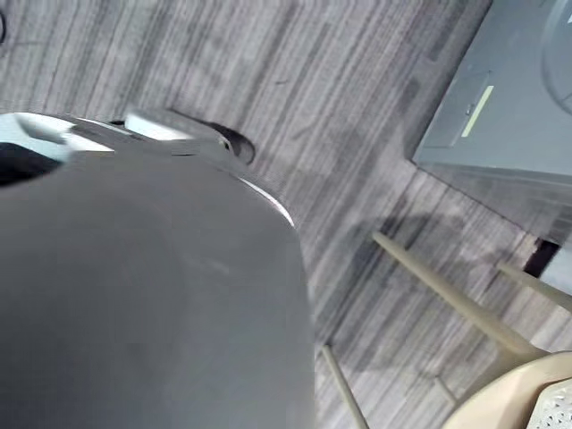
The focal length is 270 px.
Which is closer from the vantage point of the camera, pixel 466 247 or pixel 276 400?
pixel 276 400

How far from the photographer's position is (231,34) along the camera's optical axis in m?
0.578

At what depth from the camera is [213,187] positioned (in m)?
0.135

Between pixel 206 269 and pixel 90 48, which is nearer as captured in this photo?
pixel 206 269

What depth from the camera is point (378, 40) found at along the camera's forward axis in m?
0.653

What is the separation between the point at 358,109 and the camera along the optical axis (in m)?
0.646

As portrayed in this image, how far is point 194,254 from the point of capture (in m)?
0.100

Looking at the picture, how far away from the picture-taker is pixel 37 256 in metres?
0.067

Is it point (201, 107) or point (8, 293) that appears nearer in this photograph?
point (8, 293)

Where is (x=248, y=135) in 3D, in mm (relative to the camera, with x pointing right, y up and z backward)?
(-97, 186, -584)

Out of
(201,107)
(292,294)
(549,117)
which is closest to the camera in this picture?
(292,294)

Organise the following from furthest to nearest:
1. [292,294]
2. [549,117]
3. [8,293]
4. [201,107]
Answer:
1. [201,107]
2. [549,117]
3. [292,294]
4. [8,293]

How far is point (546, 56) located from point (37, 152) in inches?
25.39

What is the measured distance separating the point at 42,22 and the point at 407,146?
0.811 meters

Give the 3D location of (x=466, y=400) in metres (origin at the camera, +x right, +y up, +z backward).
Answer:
(0.243, -0.252, -0.379)

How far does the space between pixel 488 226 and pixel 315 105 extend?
58.6 cm

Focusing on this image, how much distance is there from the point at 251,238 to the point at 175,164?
4.3 centimetres

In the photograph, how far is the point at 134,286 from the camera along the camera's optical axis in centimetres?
7.9

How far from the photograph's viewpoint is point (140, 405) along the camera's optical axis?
0.210ft

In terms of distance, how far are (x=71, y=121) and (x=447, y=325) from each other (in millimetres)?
912

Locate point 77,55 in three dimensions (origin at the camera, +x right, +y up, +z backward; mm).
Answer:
(-415, 316, -517)

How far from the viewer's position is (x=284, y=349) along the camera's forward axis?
0.341ft

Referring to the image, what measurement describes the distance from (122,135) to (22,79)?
61.6 cm
